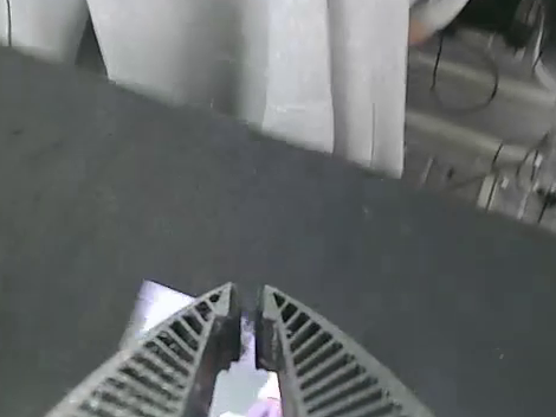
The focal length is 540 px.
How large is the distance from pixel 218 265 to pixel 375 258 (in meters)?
0.106

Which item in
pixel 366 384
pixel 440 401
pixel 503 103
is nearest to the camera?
pixel 366 384

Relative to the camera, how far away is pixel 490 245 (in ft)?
1.195

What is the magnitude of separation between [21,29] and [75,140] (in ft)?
0.595

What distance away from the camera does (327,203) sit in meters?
0.382

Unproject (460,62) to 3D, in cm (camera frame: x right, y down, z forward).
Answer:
(45.6, -36.5, 134.5)

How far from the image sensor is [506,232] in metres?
0.369

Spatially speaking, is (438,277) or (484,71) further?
(484,71)

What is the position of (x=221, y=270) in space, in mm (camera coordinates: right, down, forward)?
(-38, 42, 359)

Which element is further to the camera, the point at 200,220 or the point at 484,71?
the point at 484,71

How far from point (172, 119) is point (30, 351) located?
19.4 centimetres

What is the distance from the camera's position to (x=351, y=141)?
22.85 inches

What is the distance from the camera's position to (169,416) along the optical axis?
3.50 inches

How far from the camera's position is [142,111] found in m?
0.426

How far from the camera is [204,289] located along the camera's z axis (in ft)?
1.155

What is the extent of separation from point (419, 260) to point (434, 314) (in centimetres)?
3.8

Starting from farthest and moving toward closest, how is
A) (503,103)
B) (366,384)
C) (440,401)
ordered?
(503,103), (440,401), (366,384)

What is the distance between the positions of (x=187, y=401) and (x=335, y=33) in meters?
0.466

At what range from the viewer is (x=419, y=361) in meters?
0.327

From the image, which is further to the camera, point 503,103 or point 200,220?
point 503,103

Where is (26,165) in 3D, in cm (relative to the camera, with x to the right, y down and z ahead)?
(-18.9, -3.2, 40.5)

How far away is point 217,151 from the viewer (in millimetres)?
405

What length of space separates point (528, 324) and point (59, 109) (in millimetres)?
376
